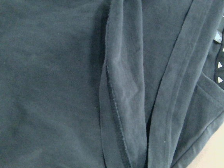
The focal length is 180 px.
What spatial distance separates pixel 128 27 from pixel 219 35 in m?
0.118

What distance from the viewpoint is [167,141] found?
0.182m

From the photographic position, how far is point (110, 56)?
0.171 m

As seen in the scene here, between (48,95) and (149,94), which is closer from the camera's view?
(48,95)

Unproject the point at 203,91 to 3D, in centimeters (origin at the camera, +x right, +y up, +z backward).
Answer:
(10.4, -0.8, -20.2)

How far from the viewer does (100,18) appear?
0.191 m

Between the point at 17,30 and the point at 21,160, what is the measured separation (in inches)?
4.74

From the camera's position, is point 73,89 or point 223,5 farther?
point 223,5

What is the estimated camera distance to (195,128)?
0.194 meters

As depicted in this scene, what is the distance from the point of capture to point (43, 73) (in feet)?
0.574

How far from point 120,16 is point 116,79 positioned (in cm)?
6.7

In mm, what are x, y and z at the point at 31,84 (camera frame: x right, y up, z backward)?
(-76, -1, -172)

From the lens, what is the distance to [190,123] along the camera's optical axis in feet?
0.639

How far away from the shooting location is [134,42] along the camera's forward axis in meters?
0.190

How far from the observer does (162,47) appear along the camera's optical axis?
0.203 meters

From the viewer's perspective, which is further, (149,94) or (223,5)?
(223,5)

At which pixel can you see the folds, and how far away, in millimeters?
(123,109), 169 millimeters

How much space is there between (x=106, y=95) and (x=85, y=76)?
2.9 cm
